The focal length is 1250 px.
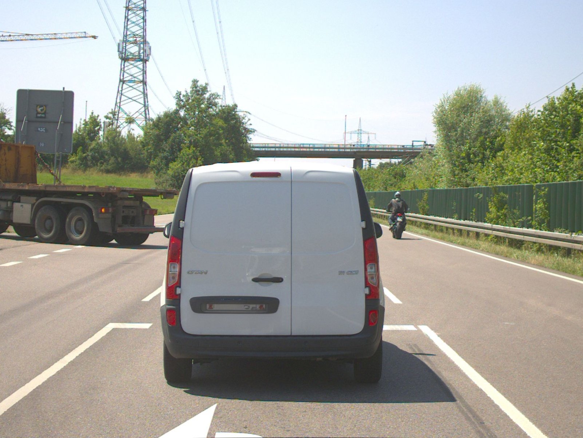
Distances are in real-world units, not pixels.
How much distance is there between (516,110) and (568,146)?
83.4ft

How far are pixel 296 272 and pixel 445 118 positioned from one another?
57746 millimetres

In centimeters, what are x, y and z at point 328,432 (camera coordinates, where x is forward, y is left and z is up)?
(804, -24, -136)

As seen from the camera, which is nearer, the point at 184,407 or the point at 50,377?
the point at 184,407

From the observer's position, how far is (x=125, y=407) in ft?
29.7

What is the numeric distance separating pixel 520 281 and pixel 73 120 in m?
31.0

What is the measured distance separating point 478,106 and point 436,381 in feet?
186

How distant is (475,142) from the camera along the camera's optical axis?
6444 cm

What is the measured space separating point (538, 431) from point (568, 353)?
13.7 ft

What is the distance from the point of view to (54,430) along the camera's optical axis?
8195 millimetres

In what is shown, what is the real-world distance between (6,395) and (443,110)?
57508 mm

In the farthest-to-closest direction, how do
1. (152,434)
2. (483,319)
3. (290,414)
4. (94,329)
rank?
(483,319)
(94,329)
(290,414)
(152,434)

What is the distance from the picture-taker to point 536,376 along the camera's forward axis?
10565 mm

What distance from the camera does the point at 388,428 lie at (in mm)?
8259

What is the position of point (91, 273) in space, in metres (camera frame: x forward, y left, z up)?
(23.21, 3.72, -1.00)

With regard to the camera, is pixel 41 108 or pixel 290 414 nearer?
pixel 290 414

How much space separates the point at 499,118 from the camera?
64707 mm

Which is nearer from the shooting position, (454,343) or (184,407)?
(184,407)

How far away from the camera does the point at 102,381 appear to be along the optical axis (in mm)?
10258

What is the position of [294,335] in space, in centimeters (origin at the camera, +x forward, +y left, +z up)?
(931, -2, -86)

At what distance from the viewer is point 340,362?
9.30 metres

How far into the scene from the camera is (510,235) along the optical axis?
37809 mm

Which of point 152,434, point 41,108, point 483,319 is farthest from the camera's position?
point 41,108
